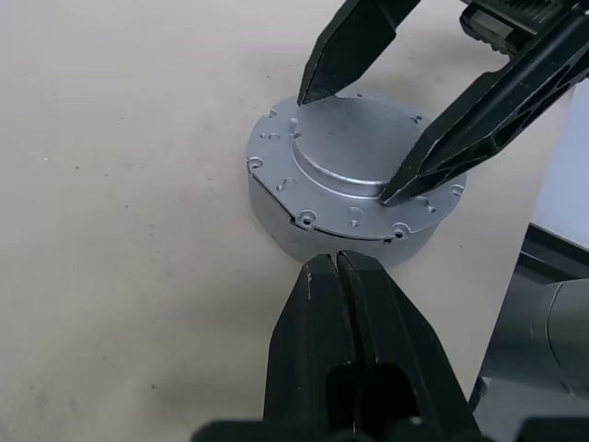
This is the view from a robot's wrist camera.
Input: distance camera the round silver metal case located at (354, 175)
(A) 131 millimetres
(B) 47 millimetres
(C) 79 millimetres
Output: (A) 131 millimetres
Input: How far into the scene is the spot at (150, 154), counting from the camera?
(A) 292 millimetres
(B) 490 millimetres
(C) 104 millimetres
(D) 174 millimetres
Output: (D) 174 millimetres
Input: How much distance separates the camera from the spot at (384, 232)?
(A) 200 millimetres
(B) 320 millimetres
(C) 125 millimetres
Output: (C) 125 millimetres
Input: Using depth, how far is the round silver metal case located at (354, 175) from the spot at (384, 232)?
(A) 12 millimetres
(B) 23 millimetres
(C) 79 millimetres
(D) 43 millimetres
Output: (B) 23 millimetres
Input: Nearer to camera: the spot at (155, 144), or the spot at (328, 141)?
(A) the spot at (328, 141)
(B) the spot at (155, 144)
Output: (A) the spot at (328, 141)
